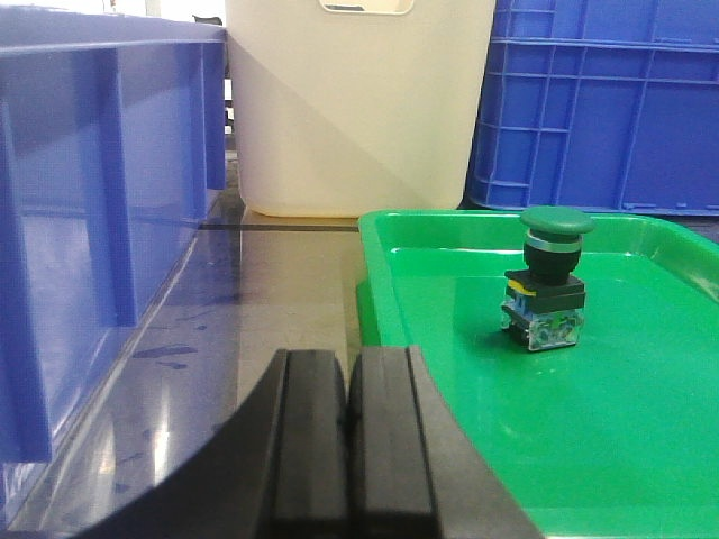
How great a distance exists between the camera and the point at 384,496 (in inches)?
2.76

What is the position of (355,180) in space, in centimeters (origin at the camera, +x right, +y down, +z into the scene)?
(1.2, -6.2, 51.6)

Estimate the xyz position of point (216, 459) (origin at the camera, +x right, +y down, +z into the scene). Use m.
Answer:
(-0.017, 0.029, 0.075)

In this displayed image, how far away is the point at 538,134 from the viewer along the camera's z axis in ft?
1.75

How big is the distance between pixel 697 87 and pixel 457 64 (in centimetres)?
23.8

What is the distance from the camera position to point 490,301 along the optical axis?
1.237ft

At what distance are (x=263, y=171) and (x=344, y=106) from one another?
9.6 centimetres

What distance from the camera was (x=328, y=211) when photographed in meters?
0.53

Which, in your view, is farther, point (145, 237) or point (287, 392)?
point (145, 237)

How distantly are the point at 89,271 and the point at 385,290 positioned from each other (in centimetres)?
15.6

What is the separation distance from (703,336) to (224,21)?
43.6 centimetres

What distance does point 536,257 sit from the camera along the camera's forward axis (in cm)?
30.1

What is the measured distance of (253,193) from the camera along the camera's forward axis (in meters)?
0.53

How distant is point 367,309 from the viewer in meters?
0.32

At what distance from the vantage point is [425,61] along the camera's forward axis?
47.6 cm

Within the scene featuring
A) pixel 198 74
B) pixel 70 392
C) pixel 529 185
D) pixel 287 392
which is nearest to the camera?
pixel 287 392

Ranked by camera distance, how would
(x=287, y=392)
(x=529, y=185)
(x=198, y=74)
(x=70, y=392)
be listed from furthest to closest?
1. (x=529, y=185)
2. (x=198, y=74)
3. (x=70, y=392)
4. (x=287, y=392)

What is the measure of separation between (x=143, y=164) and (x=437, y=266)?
0.740 ft

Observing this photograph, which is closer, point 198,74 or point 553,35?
point 198,74

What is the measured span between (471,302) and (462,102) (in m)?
0.21

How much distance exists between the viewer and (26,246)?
0.19m

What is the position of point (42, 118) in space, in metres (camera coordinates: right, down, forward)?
(-0.106, -0.045, 0.197)

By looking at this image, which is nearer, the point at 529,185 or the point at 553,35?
the point at 553,35
